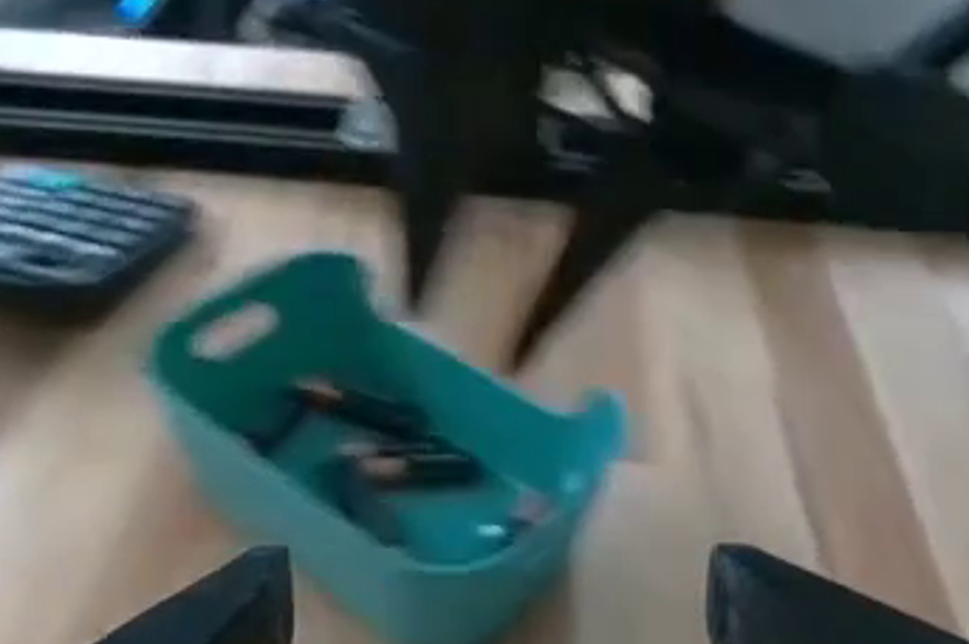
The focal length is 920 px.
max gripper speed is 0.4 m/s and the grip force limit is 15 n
> Are the gripper fingertips closer than 0.098 m to the teal tray at x=379, y=481? (Y/N)
N.
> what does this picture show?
a blurry view of a teal bin with a few dark items in it, sitting on a wooden surface between two dark gripper fingers.
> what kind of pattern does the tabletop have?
wood-look stripes in light and darker tan
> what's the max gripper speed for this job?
0.4 m/s
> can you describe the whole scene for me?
an open teal bin with some dark, stick-like items inside sits on a light wood surface. behind it are black legs or supports and other dark equipment, with part of what looks like a keyboard off to the left. two dark gripper fingers poke in at the bottom, and the whole shot is pretty blurry.
